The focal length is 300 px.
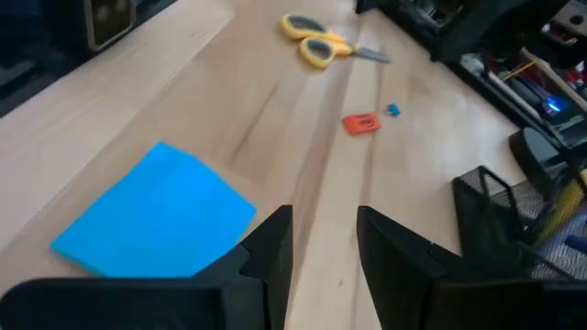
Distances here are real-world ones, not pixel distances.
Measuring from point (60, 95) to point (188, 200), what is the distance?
0.097 m

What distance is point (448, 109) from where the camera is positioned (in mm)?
461

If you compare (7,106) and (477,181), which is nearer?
(7,106)

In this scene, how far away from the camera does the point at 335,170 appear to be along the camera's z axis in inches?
10.17

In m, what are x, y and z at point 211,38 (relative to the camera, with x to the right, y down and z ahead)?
(-0.074, -0.114, 0.261)

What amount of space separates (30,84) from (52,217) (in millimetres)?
81

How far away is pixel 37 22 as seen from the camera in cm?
18.2

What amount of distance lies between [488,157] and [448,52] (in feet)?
1.196

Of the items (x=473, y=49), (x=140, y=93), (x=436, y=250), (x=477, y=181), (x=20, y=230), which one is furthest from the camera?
(x=477, y=181)

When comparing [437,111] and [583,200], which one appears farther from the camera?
[437,111]

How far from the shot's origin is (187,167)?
0.576 feet

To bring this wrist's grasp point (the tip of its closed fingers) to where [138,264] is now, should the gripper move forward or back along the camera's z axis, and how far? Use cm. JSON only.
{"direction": "forward", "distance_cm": 3.2}

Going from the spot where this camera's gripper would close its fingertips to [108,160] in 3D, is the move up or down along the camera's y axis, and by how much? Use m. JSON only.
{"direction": "up", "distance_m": 0.022}

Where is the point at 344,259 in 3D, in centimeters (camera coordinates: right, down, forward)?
(3.6, 6.9, 21.7)

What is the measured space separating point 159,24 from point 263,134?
0.123 metres

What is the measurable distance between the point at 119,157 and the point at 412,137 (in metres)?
0.310

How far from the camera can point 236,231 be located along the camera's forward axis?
0.176 metres

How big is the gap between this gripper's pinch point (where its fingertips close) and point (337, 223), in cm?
12.6

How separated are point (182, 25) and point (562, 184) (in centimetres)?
39.2

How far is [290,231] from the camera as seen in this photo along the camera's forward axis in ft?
0.282

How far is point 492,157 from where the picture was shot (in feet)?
1.503

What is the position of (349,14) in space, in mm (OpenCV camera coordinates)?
(84, -232, 447)

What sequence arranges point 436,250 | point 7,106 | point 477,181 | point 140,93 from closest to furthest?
1. point 436,250
2. point 7,106
3. point 140,93
4. point 477,181

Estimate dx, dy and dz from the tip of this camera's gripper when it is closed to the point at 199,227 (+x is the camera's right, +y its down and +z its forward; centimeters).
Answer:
(-6.4, 1.6, 5.5)

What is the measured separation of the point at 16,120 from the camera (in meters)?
0.153

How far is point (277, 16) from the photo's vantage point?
336 mm

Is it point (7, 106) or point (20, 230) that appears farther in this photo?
point (7, 106)
